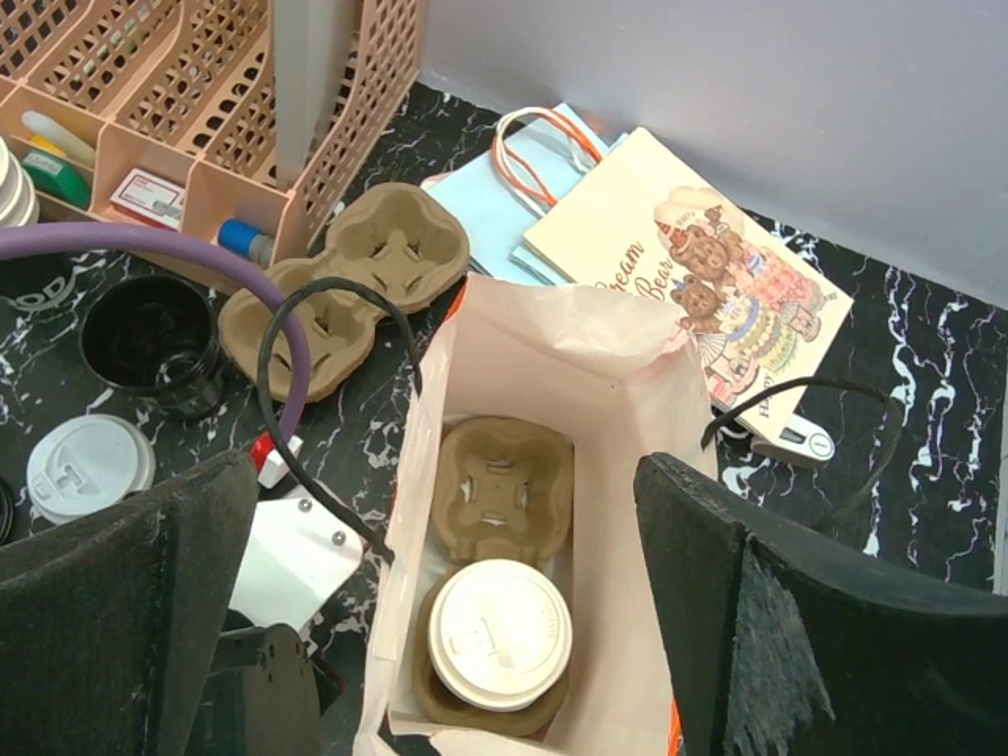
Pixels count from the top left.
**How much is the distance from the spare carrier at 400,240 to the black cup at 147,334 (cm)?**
22

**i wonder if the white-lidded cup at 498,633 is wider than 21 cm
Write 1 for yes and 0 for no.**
0

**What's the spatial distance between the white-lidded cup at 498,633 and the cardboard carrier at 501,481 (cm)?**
15

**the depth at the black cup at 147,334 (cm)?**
51

